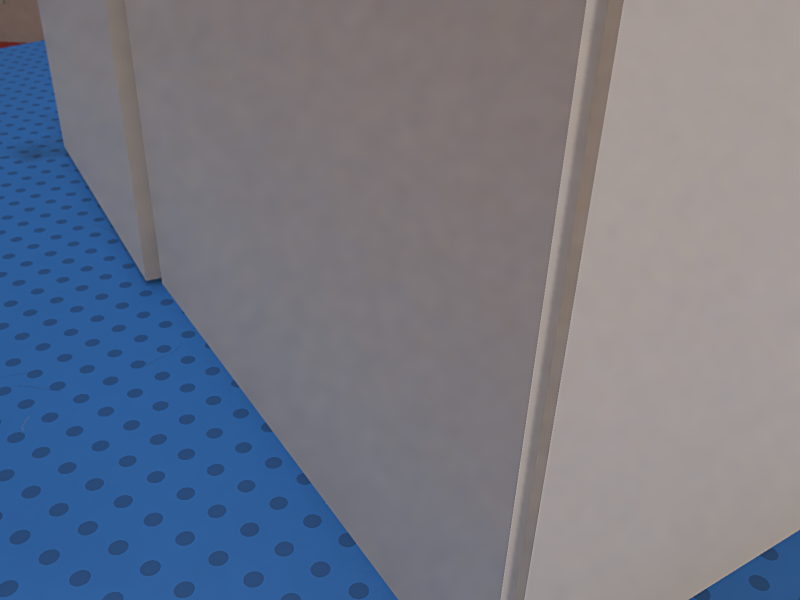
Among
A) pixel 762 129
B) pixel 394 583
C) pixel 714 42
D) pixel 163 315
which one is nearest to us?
pixel 714 42

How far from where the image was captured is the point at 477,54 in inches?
6.63

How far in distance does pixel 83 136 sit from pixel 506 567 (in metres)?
0.456

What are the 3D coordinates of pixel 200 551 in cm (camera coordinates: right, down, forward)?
(-7.4, 9.3, 29.5)

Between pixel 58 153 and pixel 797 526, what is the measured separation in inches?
23.05

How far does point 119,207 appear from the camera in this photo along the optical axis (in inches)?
19.14

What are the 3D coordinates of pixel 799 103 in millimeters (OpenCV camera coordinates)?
(92, -45, 182)

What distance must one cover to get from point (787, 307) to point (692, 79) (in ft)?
0.312

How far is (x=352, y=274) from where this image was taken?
246 mm

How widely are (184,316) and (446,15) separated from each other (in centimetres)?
30.1

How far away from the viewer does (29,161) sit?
0.629 metres

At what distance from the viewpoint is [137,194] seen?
1.435 ft

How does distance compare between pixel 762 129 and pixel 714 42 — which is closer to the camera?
pixel 714 42

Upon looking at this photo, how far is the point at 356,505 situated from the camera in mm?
291

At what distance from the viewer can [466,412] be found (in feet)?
0.683

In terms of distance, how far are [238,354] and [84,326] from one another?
0.353ft

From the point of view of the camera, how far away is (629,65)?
14.7 cm

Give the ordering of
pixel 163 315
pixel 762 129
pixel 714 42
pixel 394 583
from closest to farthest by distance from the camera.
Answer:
1. pixel 714 42
2. pixel 762 129
3. pixel 394 583
4. pixel 163 315

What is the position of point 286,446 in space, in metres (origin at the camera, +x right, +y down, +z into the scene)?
(-0.049, 0.063, 0.344)

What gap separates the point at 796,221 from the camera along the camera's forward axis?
0.674 feet

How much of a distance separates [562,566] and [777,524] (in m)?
0.124

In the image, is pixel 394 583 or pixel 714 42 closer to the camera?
pixel 714 42

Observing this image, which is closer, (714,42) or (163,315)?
(714,42)
